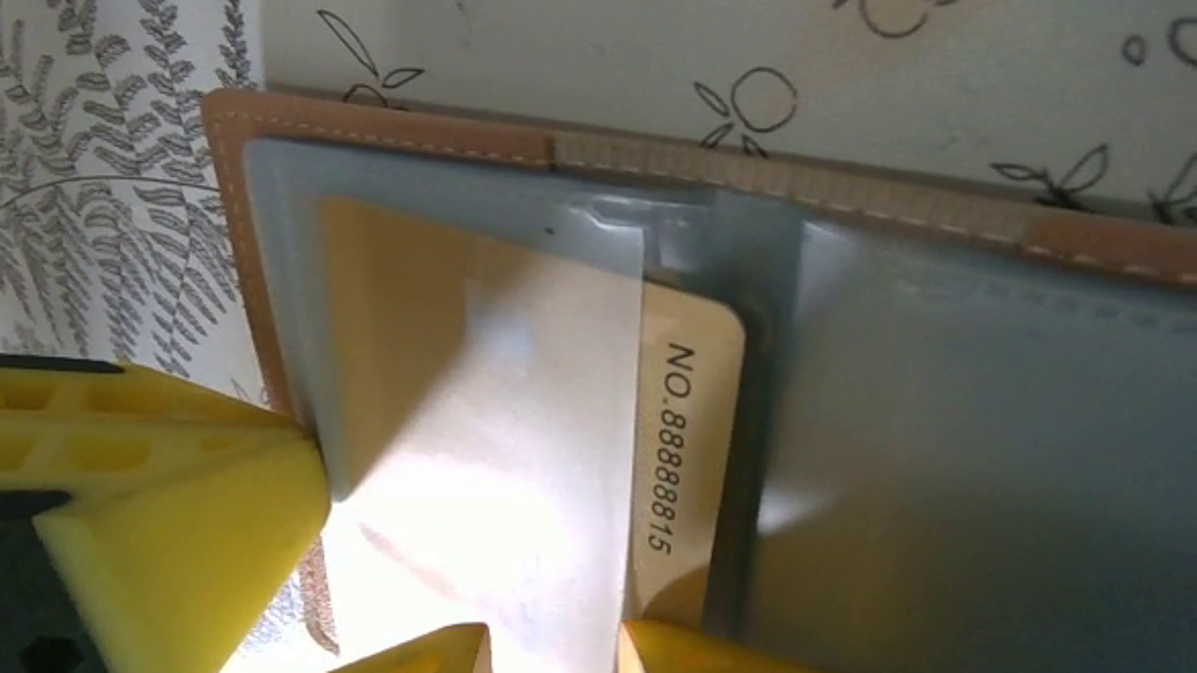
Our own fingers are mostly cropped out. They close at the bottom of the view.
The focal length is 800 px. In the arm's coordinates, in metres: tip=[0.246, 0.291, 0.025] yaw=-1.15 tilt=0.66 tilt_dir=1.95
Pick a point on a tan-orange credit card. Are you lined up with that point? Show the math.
Tan-orange credit card: pixel (678, 449)
Where the gripper would land if it went straight down: (595, 624)
Gap right in the image ≈ 0.010 m
Gap up in the image ≈ 0.030 m
Image right, in the arm's axes = (cos(yaw), sin(yaw)) = (cos(-1.15), sin(-1.15)) = (0.408, -0.913)
Image up, in the arm's axes = (-sin(yaw), cos(yaw)) = (0.913, 0.408)
Move = gap right × image right + gap up × image up = 0.010 × (0.408, -0.913) + 0.030 × (0.913, 0.408) = (0.031, 0.003) m
Target = tip + move = (0.246, 0.291) + (0.031, 0.003) = (0.277, 0.294) m
Distance to move = √(0.031² + 0.003²) = 0.031 m
Lined up (within 0.02 m)? 0.031 ≥ 0.02, so no
